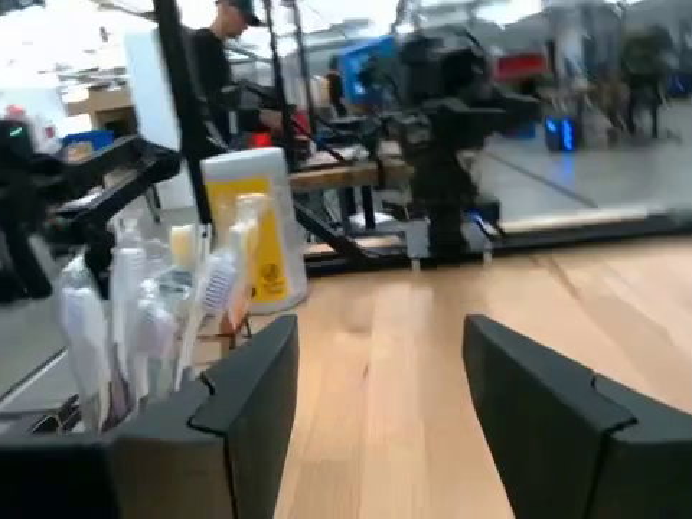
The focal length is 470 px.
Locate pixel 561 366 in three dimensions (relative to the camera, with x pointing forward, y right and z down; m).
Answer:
(0.078, 0.036, 0.018)

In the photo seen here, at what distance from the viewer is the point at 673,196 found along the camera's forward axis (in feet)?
11.028

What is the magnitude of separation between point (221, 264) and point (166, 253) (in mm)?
37

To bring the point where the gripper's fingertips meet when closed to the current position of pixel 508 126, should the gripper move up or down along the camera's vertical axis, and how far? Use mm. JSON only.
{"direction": "up", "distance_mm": 154}

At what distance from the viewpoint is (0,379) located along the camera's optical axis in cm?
242.6

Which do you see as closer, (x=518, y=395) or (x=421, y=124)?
(x=518, y=395)

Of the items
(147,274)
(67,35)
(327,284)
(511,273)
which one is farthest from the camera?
(67,35)

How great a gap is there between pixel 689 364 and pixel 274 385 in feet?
1.438

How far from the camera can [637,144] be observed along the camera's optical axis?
5.295 metres

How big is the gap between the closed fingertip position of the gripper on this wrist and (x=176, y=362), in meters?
0.175

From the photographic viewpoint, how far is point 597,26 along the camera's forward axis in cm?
540.1

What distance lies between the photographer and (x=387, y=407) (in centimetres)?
39.6

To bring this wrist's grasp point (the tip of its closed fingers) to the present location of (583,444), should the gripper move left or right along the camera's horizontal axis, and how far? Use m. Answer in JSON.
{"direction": "right", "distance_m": 0.023}

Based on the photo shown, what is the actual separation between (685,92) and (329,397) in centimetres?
664.1

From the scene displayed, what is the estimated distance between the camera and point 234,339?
34.7cm

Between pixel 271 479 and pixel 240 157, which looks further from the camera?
pixel 240 157

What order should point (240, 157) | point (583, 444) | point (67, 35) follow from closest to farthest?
point (583, 444), point (240, 157), point (67, 35)

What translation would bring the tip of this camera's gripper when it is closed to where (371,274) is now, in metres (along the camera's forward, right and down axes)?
(0.596, 0.028, 0.005)

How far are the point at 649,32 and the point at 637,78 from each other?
511mm

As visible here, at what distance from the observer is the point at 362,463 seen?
0.337 metres

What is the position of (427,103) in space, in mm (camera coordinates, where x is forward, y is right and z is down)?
(506, 88, -170)

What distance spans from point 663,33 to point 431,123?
629.5 centimetres

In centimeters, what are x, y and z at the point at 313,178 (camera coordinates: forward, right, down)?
(191.5, -13.4, -33.4)

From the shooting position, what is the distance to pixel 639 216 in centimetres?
72.7

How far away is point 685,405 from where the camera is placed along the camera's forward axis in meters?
0.344

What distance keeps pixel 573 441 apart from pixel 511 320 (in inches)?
18.32
